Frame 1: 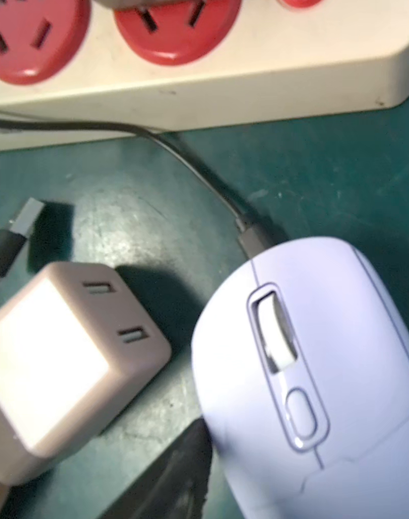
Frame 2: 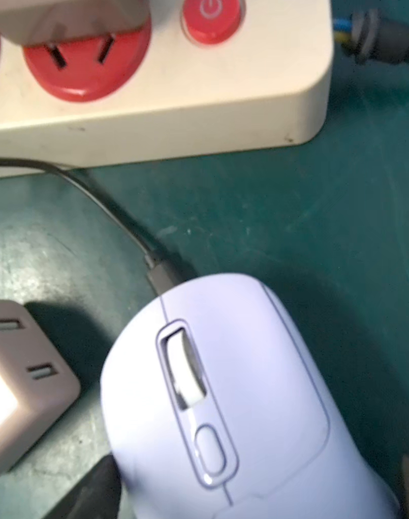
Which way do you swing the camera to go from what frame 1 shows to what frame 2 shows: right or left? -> right
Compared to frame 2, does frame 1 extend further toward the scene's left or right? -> left
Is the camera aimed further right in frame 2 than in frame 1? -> yes
